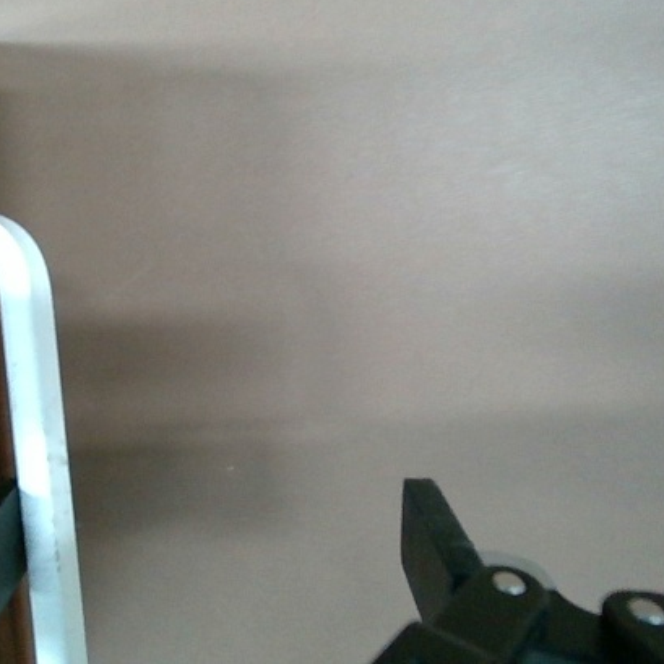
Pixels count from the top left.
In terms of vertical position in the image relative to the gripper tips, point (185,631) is further down.
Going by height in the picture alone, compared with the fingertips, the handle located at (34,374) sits higher.
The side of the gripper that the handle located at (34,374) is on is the left.
